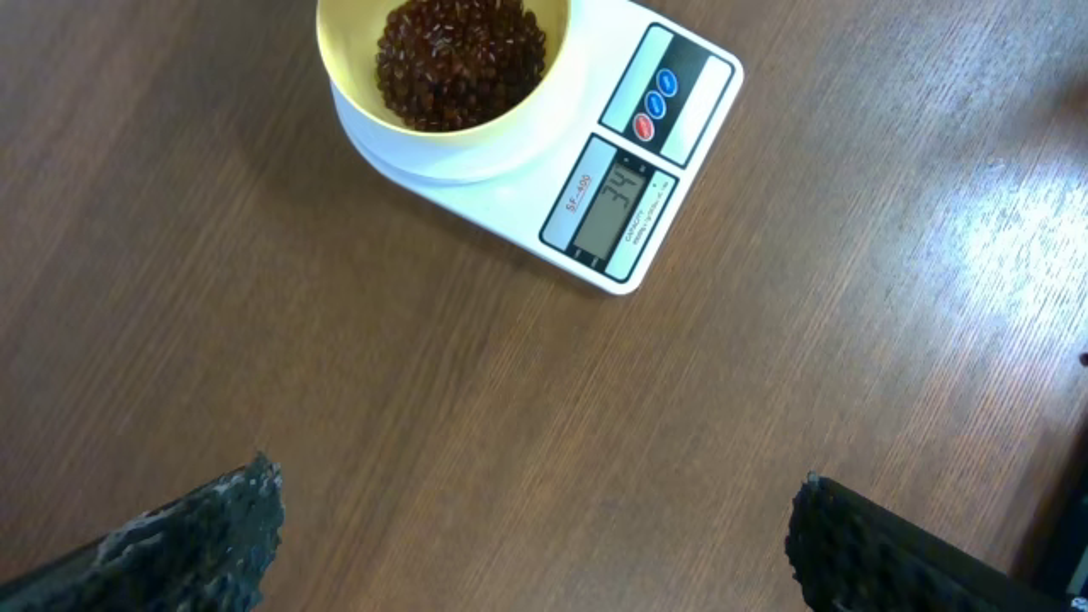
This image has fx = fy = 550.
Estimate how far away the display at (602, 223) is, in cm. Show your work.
Physical size ≈ 5.2 cm
Opposite edges: (587, 253), (631, 170)
Size in pixels = √((631 - 587)² + (253 - 170)²) = 94 px
Depth = focal length · physical size / size in pixels = 550 · 5.2 / 94 = 30.4 cm
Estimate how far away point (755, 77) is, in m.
0.327
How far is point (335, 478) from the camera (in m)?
0.323
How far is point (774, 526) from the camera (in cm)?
30.4
